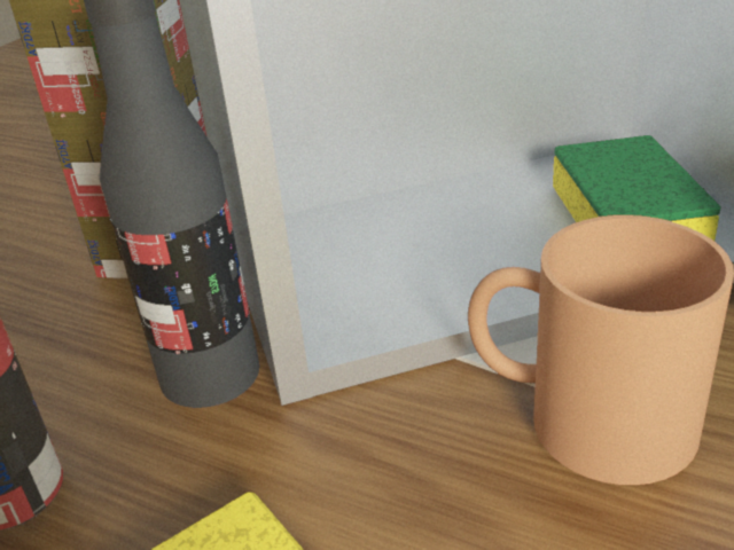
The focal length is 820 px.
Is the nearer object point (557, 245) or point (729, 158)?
point (557, 245)

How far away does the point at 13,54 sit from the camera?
3.456 feet

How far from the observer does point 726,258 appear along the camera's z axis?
0.369m

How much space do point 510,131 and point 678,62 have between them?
12.6 cm

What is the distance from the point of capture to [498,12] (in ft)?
1.883

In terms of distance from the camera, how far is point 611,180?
541mm

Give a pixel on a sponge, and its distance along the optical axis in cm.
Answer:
(631, 183), 53.5 cm

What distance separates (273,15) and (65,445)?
0.956ft

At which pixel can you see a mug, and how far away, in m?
(613, 360), 0.356 m

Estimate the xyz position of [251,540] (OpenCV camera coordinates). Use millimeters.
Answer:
(-50, 115, 357)

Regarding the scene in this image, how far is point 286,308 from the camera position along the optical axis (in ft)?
1.404

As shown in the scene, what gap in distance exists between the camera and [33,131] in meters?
0.833

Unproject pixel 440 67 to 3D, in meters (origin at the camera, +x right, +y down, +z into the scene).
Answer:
(0.052, -0.147, 0.582)

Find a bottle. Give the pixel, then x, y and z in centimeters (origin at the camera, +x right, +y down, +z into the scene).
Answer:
[170, 215], at (-9.6, -2.9, 40.0)

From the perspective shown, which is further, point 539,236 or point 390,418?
point 539,236

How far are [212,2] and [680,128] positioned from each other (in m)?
0.392

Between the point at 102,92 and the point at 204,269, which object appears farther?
the point at 102,92

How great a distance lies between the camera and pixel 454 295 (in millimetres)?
505

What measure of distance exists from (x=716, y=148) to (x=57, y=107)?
0.438 meters

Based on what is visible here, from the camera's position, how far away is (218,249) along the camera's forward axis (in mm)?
425
